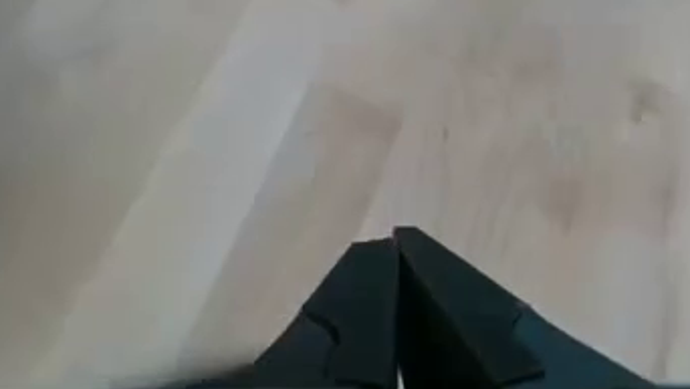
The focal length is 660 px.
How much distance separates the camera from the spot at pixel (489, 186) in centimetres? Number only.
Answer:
30.8
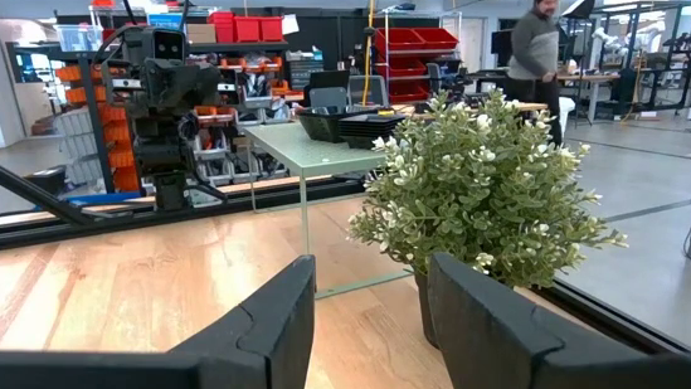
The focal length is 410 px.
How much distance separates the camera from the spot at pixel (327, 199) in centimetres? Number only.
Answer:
80.9
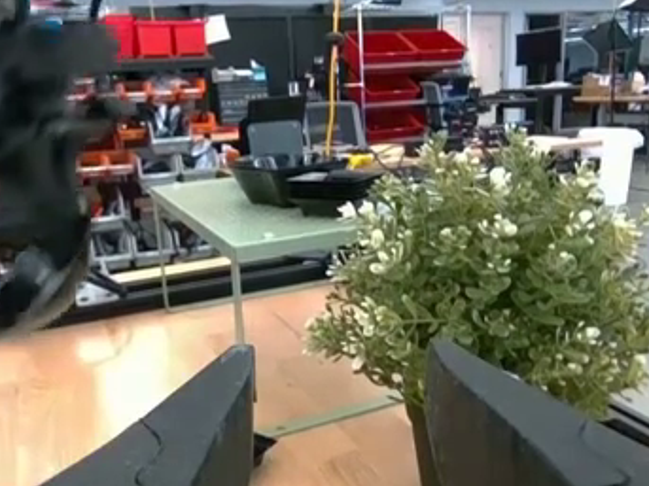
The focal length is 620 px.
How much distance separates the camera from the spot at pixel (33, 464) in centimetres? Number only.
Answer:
43.0
